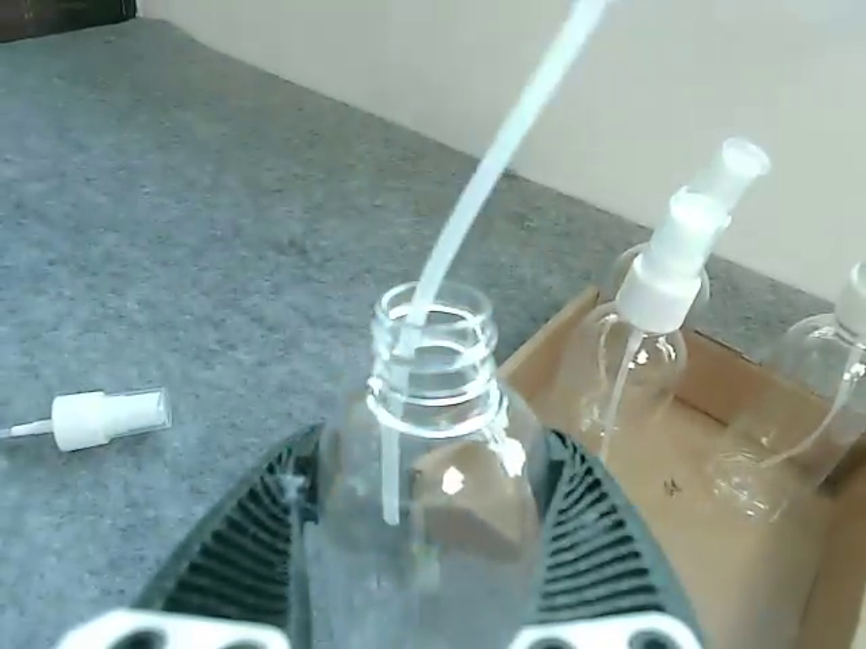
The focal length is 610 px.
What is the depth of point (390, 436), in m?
0.099
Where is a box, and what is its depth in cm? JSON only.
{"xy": [777, 584], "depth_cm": 25.0}
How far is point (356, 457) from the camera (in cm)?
10.3
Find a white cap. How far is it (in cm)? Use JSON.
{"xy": [88, 419], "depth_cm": 24.7}
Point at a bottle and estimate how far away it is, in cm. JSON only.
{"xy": [437, 571], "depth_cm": 10.5}
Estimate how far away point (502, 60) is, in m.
0.462
